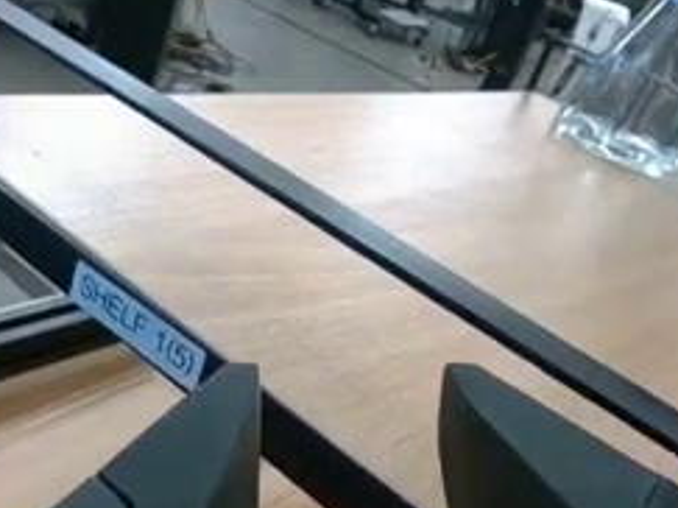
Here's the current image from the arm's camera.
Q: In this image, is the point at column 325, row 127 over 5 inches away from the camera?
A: Yes.
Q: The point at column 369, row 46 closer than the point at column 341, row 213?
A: No.
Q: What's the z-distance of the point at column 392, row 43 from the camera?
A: Roughly 200.0 inches.
